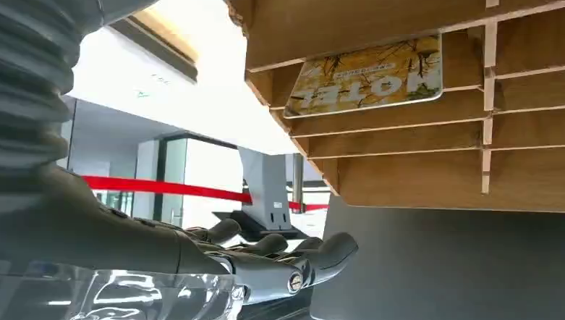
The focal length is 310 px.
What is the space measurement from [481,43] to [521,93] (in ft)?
0.097

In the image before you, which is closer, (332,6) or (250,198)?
(332,6)

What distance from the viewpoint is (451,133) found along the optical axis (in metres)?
0.171

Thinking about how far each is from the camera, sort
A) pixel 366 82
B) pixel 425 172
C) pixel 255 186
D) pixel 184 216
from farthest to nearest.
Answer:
pixel 184 216 → pixel 255 186 → pixel 425 172 → pixel 366 82

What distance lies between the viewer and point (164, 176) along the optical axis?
3.533 m

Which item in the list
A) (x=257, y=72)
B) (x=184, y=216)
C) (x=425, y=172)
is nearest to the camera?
(x=257, y=72)

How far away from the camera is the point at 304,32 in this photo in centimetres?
13.9

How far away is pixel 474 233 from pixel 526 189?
0.059 metres

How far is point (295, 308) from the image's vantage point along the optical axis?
5.205 m

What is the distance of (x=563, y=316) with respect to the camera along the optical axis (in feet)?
0.649

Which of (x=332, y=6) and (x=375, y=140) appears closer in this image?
(x=332, y=6)

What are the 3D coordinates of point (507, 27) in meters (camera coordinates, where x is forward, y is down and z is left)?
(0.125, -0.053, -0.090)

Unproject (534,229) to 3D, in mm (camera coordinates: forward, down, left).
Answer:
(219, 49, -177)

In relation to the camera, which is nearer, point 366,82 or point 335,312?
point 366,82

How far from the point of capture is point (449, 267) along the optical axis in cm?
23.7

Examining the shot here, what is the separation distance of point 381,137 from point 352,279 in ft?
0.471

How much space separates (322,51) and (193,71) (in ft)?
0.677

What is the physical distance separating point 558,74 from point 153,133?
3.567 meters

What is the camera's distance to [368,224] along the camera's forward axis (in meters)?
0.284

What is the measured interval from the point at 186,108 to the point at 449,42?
374 mm

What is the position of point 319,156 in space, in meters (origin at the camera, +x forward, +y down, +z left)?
(0.204, -0.003, -0.024)

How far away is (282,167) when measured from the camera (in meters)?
1.641

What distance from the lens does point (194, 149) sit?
3.406m
